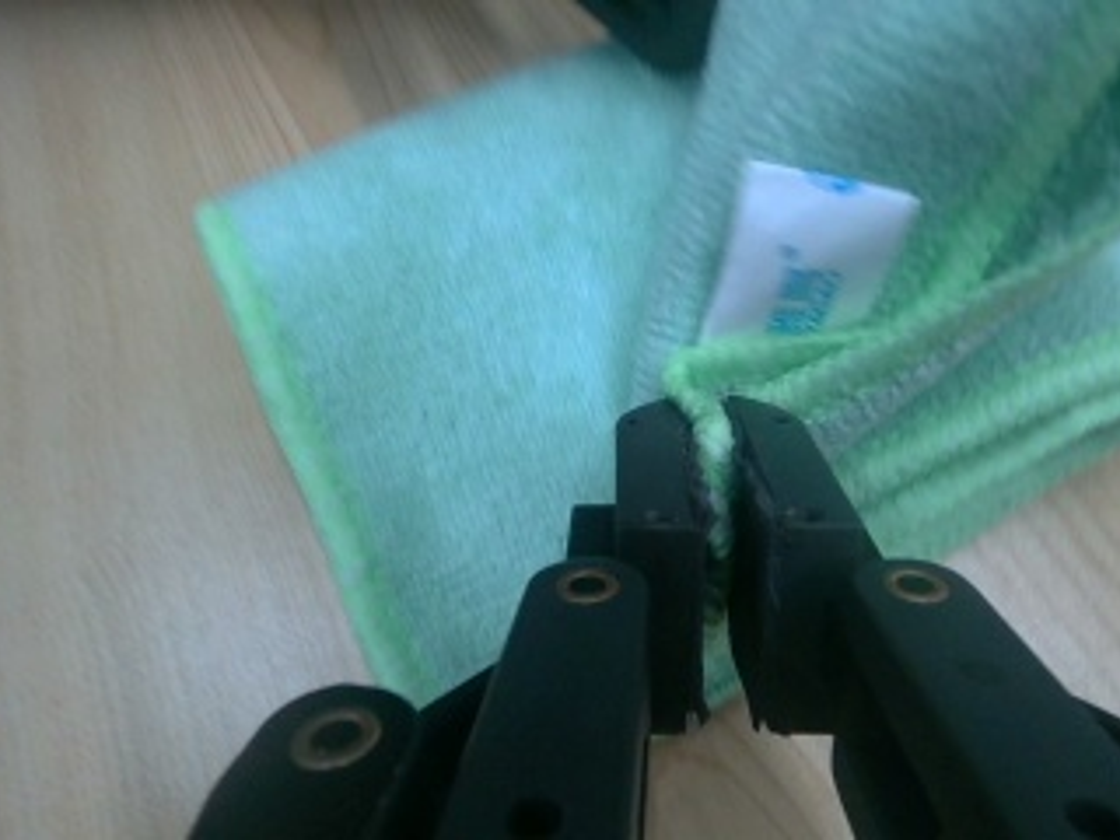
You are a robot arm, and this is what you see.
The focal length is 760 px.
1. How wide does the hand have to open to take the white care label?
Options: 2.0 centimetres | 0.9 centimetres | 0.4 centimetres
2.0 centimetres
2. How far does the towel lie from the point of view of this shot?
Options: 13.0 centimetres | 8.0 centimetres
13.0 centimetres
3. What's the 3D distance the towel at pixel (x=470, y=264) to the white care label at pixel (x=820, y=229)?
Options: 3.1 centimetres | 1.6 centimetres | 6.2 centimetres | 12.3 centimetres
6.2 centimetres
